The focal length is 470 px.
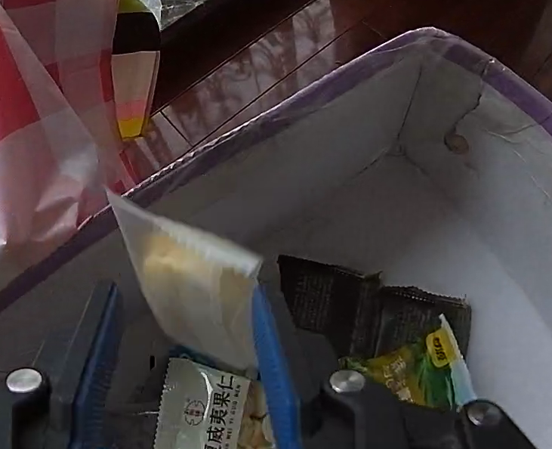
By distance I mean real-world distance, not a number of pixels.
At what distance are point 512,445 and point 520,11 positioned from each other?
1236 mm

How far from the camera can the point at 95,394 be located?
0.083 meters

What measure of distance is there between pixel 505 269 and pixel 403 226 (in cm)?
7.4

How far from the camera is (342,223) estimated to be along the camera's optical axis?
0.290m

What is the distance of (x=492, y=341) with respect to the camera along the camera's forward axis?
0.258 m

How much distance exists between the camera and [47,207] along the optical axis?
0.531 feet

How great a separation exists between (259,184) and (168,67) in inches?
32.49

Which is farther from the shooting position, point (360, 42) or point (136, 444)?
point (360, 42)

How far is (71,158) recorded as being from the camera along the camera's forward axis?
18.7 centimetres

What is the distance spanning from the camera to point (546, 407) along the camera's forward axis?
23.9 cm

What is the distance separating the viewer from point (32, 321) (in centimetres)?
20.1

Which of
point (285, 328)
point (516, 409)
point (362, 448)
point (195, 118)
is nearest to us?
point (362, 448)

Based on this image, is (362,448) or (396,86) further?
(396,86)

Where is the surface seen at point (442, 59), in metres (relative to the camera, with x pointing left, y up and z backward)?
(-0.083, 0.076, -0.206)

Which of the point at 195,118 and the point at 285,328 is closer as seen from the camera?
the point at 285,328

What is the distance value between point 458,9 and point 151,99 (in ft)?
2.812

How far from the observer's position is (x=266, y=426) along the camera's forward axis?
214 millimetres

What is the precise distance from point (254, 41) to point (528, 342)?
0.888 metres

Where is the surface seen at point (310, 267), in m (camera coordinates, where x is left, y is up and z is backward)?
(-0.020, -0.024, -0.262)

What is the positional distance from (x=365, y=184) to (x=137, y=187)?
0.163m

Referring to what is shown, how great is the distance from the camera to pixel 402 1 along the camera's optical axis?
0.993 meters

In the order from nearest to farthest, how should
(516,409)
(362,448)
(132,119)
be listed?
1. (362,448)
2. (516,409)
3. (132,119)

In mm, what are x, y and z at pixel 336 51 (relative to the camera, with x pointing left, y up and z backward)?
(-140, 369, -956)
